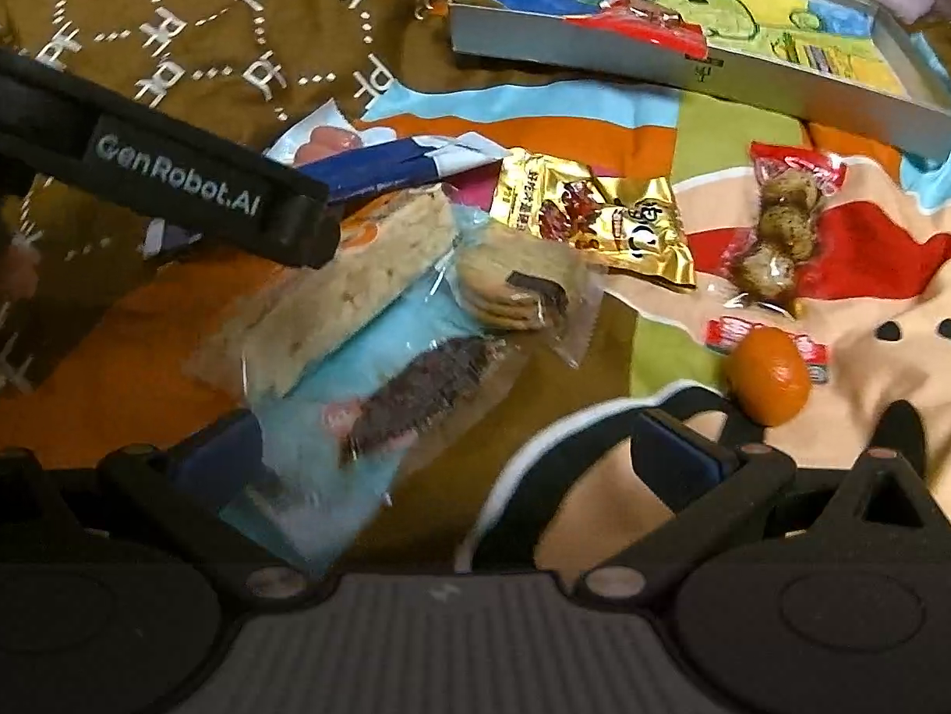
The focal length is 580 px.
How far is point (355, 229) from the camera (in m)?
0.23
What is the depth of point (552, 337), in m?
0.22
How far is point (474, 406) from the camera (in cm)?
19.6
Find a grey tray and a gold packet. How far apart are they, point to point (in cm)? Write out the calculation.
Grey tray: at (920, 122), depth ≈ 25.9 cm
Gold packet: at (626, 221), depth ≈ 27.3 cm
Difference across the image ≈ 21.6 cm
Depth difference = 27.3 - 25.9 = 1.4 cm
Distance = √(difference across the image² + depth difference²) = √(21.6² + 1.4²) = 21.6 cm
